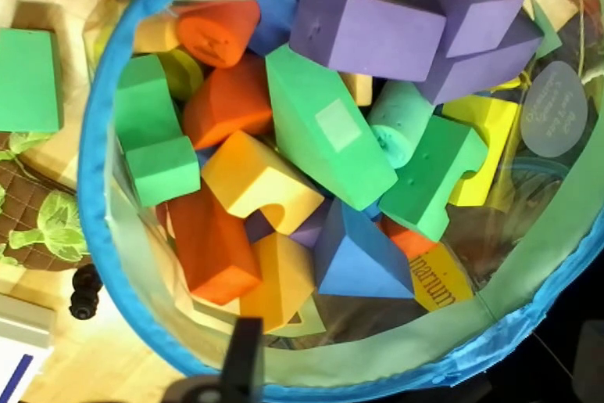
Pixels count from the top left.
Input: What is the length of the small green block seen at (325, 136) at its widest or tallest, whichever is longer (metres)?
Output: 0.115 m
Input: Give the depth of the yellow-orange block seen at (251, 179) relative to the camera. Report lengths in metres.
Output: 0.346 m
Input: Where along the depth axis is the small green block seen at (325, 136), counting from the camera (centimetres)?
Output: 35.0 cm
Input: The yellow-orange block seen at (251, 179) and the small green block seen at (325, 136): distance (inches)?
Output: 2.1 in
